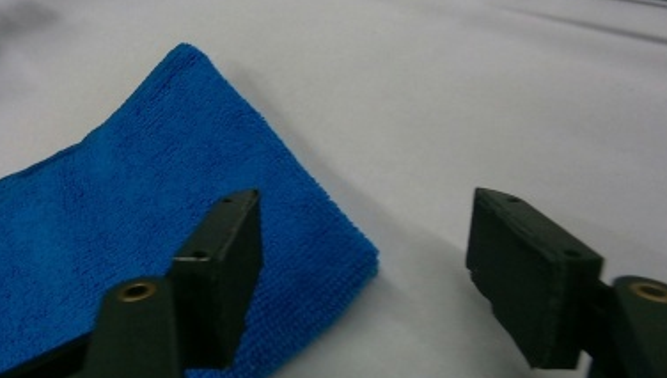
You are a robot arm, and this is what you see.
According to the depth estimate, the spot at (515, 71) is 16 centimeters from the camera.
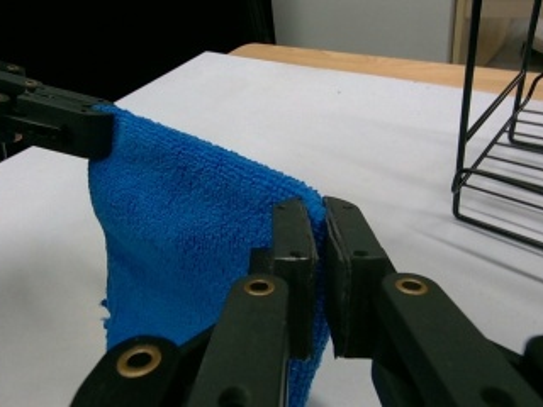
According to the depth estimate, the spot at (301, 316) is 8 centimeters from the camera.
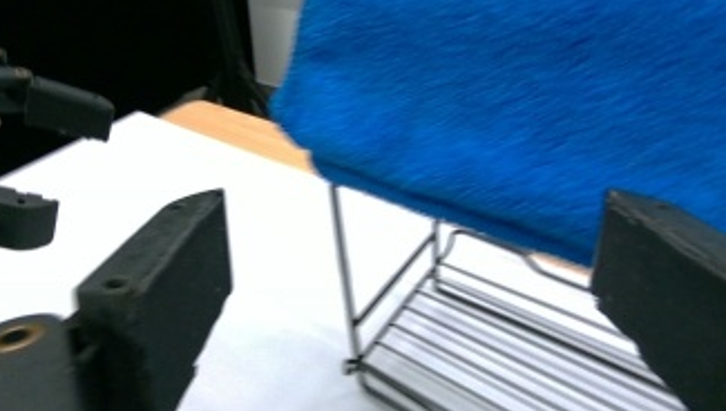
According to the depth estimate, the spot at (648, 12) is 11 centimeters from the camera.
